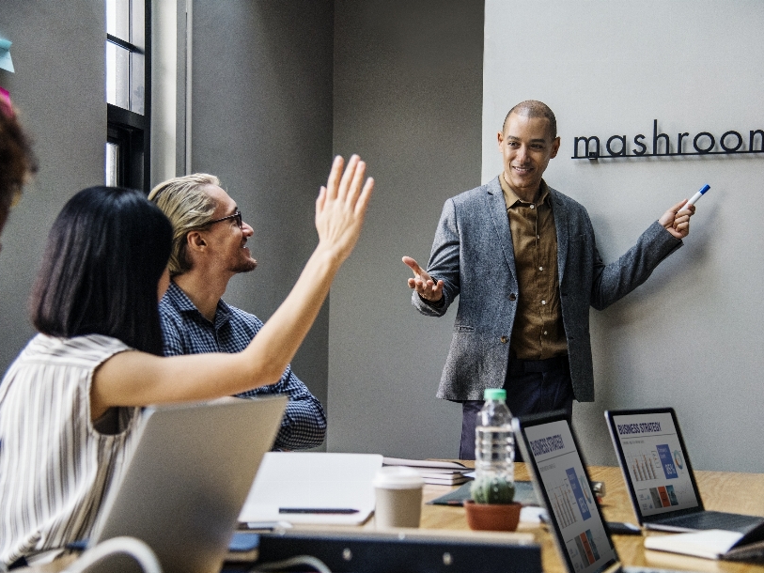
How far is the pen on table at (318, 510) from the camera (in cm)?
147.1
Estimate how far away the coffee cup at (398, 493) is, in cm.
131.5
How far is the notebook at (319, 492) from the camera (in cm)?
156.1
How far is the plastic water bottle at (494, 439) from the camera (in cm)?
152.4
